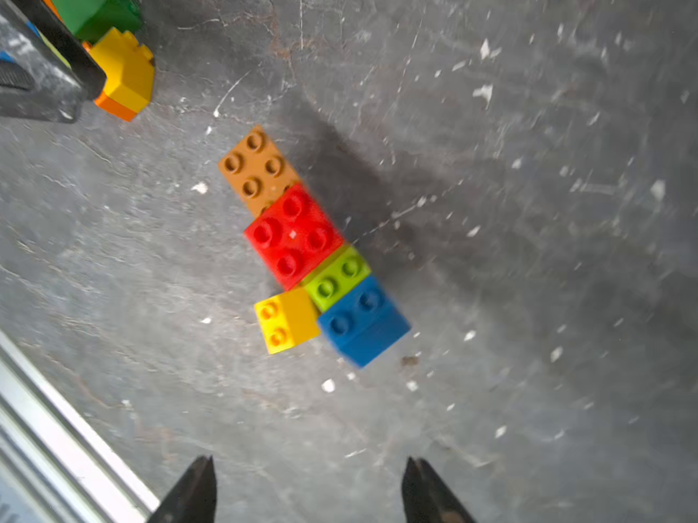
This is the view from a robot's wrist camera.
If objects in the photo were listed from top to bottom, which of the red brick at x=293, y=235 or the blue brick at x=363, y=324 would come earlier?
the red brick
Plotting raw top-origin pixel (x, y) centers on a standard y-up chart, which point sits nearer the chart's bottom, the red brick at x=293, y=235 or the blue brick at x=363, y=324?
the red brick
